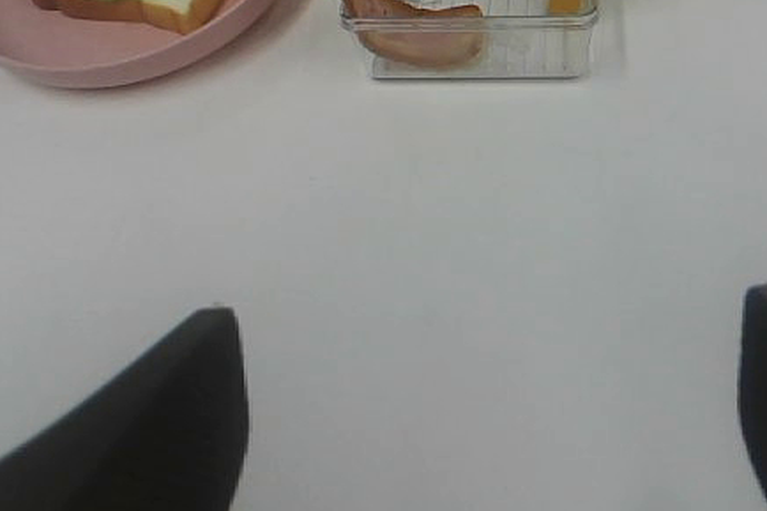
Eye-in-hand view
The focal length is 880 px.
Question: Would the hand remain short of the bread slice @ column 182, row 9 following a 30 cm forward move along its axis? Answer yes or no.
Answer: yes

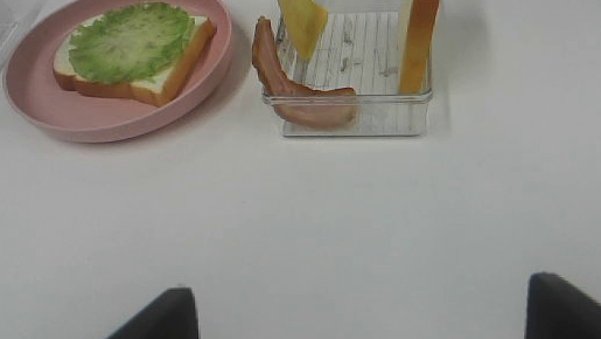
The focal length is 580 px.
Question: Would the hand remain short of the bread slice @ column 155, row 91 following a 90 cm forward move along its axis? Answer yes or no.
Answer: no

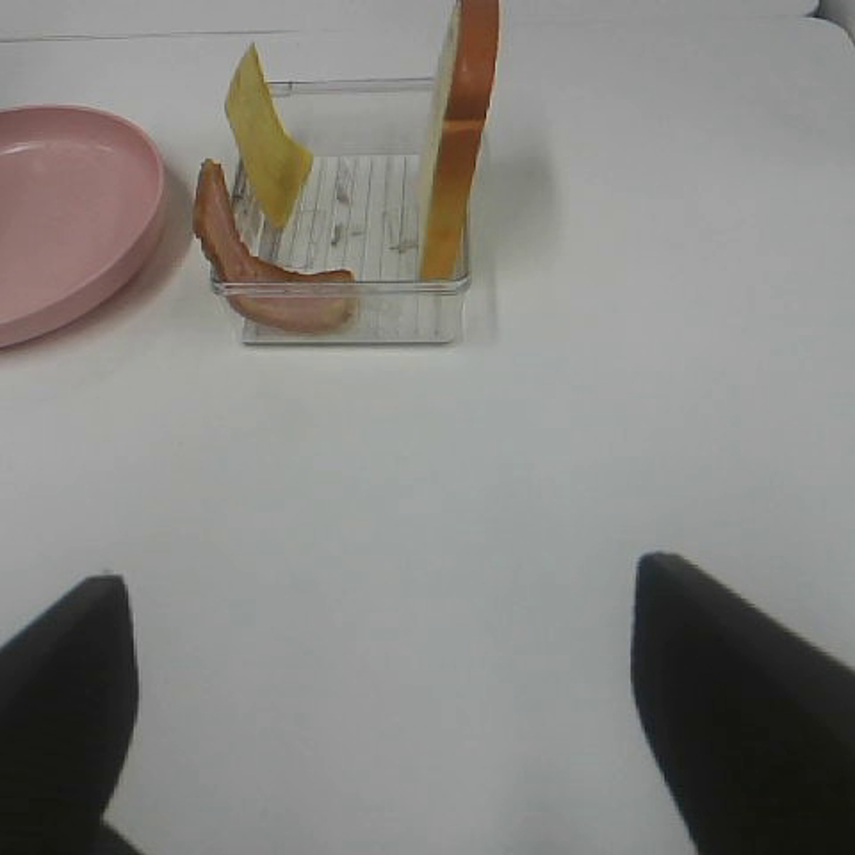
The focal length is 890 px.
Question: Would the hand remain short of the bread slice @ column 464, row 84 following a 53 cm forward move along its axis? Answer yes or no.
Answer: no

